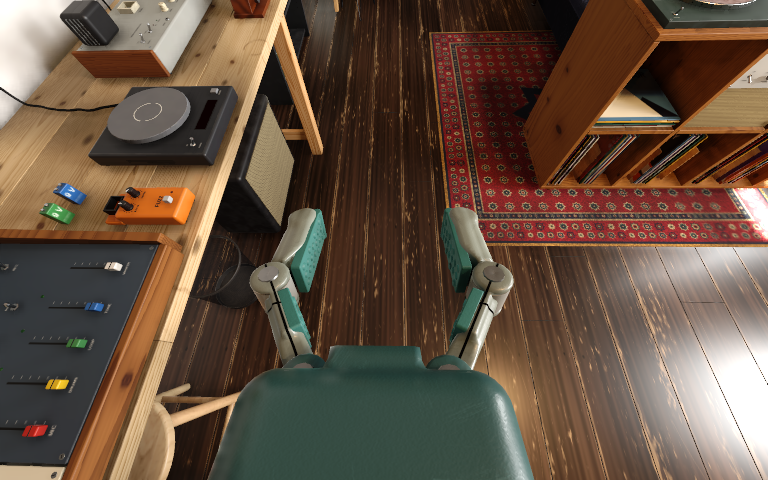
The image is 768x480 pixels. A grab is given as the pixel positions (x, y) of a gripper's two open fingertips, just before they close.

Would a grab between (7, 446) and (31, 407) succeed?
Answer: No

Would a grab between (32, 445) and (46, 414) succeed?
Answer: Yes

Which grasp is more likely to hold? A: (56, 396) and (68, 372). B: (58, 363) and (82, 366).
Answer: A

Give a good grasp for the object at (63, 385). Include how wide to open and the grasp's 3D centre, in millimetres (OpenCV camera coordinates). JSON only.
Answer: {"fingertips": [[54, 397], [67, 371]], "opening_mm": 34, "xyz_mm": [-465, 207, 401]}

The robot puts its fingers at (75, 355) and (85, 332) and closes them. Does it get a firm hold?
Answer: Yes

